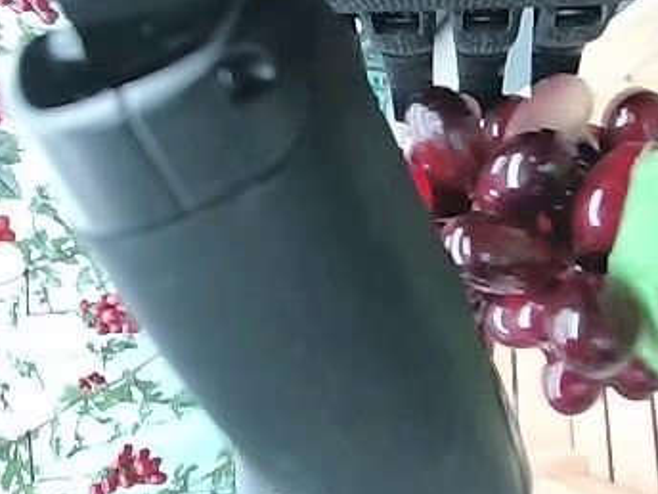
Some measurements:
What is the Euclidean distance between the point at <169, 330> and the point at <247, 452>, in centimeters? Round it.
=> Around 2 centimeters.
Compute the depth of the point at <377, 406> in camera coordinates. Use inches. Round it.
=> About 3 inches.
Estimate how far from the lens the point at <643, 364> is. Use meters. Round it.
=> 0.13 meters.
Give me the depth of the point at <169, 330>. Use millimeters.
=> Roughly 61 millimeters.
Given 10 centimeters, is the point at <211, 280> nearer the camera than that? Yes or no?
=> yes
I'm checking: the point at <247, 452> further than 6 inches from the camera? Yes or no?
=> no
